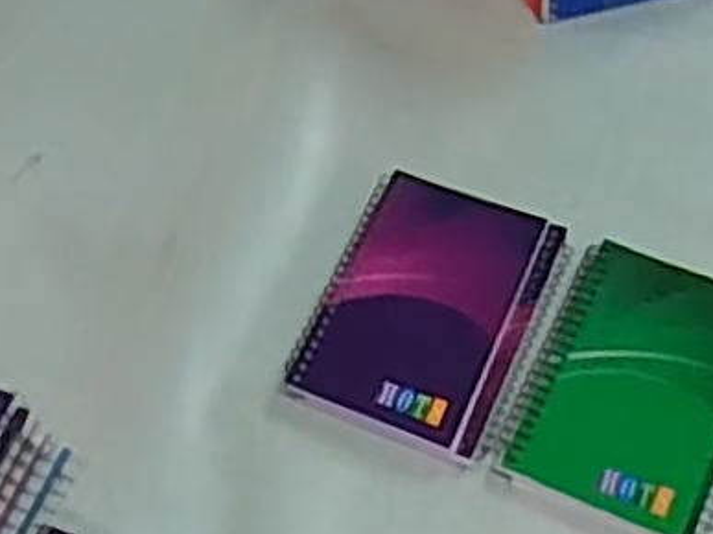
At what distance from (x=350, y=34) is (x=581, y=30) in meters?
0.132

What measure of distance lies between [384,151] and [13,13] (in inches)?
10.70

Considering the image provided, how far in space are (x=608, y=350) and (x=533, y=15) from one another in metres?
0.232

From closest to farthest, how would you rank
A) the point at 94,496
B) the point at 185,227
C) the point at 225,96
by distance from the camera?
1. the point at 94,496
2. the point at 185,227
3. the point at 225,96

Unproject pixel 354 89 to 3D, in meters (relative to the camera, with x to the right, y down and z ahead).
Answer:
(-0.001, -0.099, 0.671)

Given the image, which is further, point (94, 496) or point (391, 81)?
point (391, 81)

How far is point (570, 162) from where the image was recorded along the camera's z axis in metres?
0.631

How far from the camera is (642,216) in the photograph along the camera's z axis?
0.604 meters

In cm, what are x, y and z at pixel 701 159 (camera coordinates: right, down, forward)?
(17.7, -5.5, 62.5)

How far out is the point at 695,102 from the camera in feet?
2.123

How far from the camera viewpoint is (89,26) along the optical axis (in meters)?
0.738

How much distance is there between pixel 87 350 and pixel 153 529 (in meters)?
0.097

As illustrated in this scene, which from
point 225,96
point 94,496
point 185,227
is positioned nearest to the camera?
point 94,496

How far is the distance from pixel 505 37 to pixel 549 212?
5.33 inches

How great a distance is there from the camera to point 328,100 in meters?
0.666

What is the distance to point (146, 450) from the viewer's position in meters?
0.540

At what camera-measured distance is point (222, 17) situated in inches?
28.44

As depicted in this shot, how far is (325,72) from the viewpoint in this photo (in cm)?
68.1

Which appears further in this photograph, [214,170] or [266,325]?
[214,170]

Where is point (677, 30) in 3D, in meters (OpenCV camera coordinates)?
(0.179, -0.132, 0.681)

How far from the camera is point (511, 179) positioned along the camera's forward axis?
2.048 feet

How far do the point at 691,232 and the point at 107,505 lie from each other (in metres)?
0.312

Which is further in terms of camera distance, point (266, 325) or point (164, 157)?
point (164, 157)
